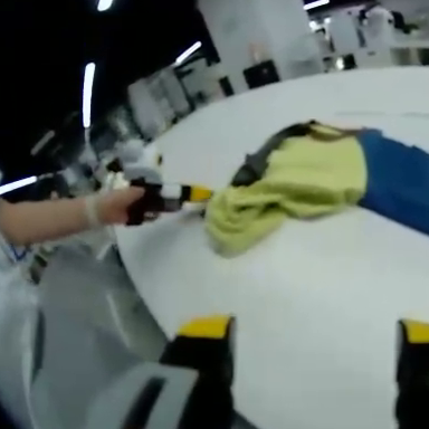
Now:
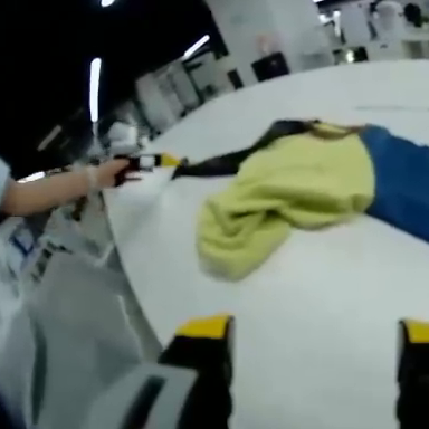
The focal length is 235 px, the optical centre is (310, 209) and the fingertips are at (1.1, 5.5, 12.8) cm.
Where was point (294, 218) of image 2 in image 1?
[291, 209]
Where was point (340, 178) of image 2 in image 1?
[336, 174]
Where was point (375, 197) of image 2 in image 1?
[367, 190]
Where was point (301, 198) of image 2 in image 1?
[300, 192]
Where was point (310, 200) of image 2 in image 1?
[308, 194]
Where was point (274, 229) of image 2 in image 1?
[271, 219]
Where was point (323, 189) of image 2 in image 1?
[321, 185]
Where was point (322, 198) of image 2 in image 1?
[319, 192]
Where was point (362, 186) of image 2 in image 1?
[355, 181]
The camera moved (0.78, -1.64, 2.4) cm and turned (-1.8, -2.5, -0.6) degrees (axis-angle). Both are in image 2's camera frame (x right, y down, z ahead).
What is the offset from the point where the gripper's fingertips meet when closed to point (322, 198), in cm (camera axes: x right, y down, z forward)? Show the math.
Same point in image 1: (319, 192)
Lens distortion: small
With the camera's turn undone = (319, 192) rotated by (1.8, 2.5, 0.6) degrees = (330, 185)
Shift in y = 185 − 198 = -13 px
Pixels from centre = 185 − 209 = -24 px
Depth = (focal length × move down − pixels from centre × move ahead) ÷ shift = (235 × (-1.64) − (-24) × 2.4) ÷ (-13) = (-385.4 − (-57.6)) ÷ (-13) = -327.8 ÷ (-13) = 25.2 cm
Right of the camera = (x − centre x) × depth ÷ focal length = (322 − 310) × 25.2 ÷ 235 = 1.3 cm
Down from the camera = (y − centre y) × depth ÷ focal length = (198 − 209) × 25.2 ÷ 235 = -1.2 cm
Offset = (right, down, depth) − fingertips = (1.3, -1.2, 25.2) − (1.1, 5.5, 12.8) = (0.2, -6.7, 12.4) cm
Between the fingers? no
